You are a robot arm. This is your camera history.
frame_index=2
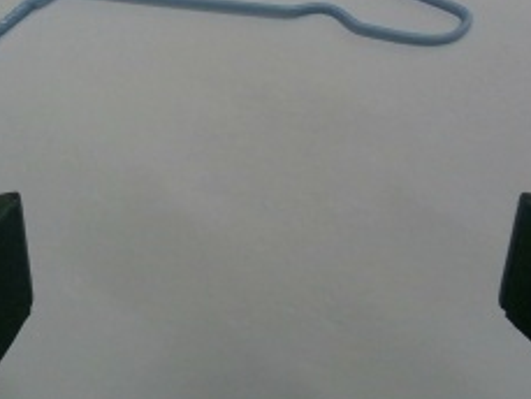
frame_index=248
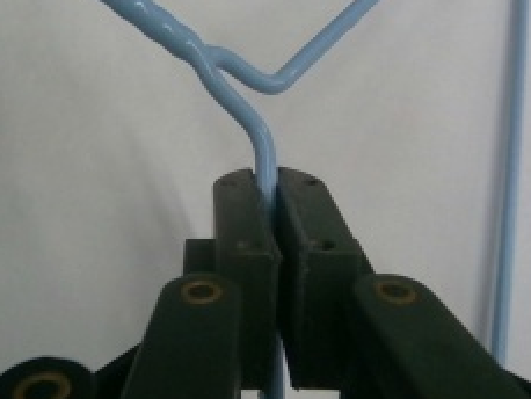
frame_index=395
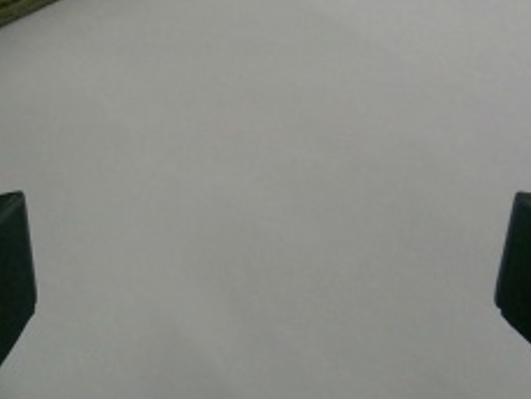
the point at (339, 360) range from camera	22.6 centimeters.
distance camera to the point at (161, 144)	29.7 centimeters.
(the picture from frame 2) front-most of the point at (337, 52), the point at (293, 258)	The point at (293, 258).
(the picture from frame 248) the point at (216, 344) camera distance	6.0 centimeters.
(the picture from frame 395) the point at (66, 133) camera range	30.2 centimeters.
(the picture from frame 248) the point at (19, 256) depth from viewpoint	13.5 centimeters.
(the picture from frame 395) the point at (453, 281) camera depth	24.7 centimeters.
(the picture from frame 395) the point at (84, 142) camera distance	29.8 centimeters.
